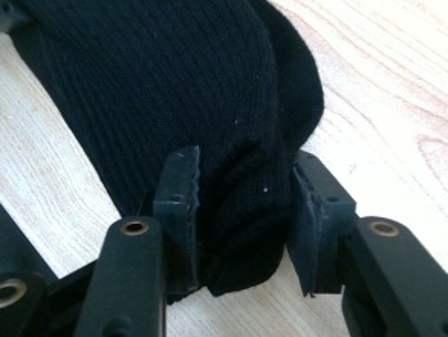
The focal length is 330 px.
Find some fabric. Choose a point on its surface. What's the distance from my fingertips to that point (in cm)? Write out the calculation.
Where the fingertips would meet: at (238, 172), depth ≈ 11.2 cm
Fabric: at (164, 55), depth ≈ 10.5 cm
Forward = object depth − fingertip depth = 10.5 − 11.2 = -0.7 cm
Right of the fingertips ≈ -2.4 cm
Down from the fingertips ≈ -3.7 cm
Straight-line distance = √(forward² + right² + down²) = √((-0.7)² + (-2.4)² + (-3.7)²) = 4.5 cm
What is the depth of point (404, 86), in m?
0.126
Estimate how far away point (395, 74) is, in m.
0.128
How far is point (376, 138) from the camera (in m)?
0.124
